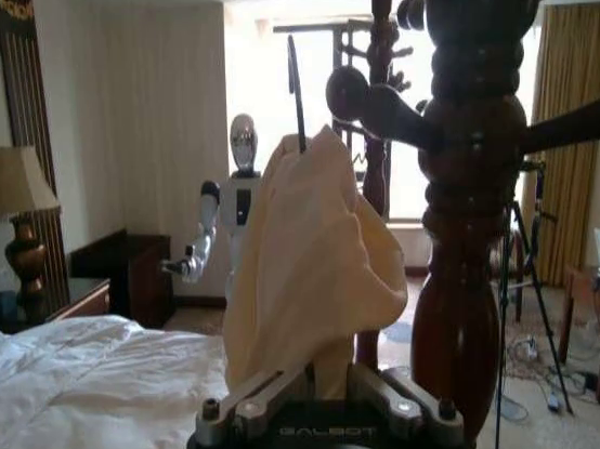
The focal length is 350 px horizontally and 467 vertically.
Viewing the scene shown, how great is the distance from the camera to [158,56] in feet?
11.409

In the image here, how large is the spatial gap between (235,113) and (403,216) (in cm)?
233.0

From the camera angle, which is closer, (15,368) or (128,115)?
(15,368)

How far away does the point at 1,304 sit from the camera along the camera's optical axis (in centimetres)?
201.6

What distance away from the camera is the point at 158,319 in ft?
11.340

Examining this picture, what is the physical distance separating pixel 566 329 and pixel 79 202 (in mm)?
3985

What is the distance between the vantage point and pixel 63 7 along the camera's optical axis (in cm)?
288.5

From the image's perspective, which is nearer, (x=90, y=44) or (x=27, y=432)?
(x=27, y=432)

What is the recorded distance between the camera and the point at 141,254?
3.121 m

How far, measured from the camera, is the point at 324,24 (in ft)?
14.488

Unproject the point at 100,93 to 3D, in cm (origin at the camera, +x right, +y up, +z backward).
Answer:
(-188.0, 92.4, -334.1)

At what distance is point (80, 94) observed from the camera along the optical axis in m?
3.080

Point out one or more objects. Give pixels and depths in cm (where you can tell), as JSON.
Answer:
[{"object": "clothes hanger", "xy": [295, 87]}, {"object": "dark wooden coat stand", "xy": [468, 227], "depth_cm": 31.8}]

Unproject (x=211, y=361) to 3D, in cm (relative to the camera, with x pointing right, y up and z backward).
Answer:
(-39.5, -46.6, -156.9)

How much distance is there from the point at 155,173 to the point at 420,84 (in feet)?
10.368

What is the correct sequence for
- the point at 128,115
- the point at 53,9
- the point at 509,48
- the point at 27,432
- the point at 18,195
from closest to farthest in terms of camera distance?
1. the point at 509,48
2. the point at 27,432
3. the point at 18,195
4. the point at 53,9
5. the point at 128,115

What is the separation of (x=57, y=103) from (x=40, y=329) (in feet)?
5.600

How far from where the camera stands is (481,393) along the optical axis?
13.04 inches
